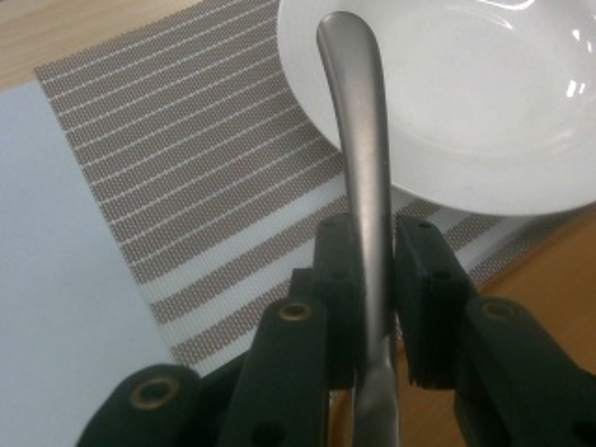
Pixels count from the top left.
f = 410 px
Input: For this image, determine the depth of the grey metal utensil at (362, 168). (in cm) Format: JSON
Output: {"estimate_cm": 9.6}
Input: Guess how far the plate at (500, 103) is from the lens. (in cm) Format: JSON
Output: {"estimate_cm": 21.9}
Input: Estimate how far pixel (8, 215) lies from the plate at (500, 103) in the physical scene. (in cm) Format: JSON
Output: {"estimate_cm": 26.5}
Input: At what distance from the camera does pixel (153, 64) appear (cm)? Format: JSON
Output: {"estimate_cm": 24.4}
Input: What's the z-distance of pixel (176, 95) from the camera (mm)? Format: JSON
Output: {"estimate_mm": 236}
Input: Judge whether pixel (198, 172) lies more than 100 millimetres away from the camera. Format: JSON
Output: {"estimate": true}
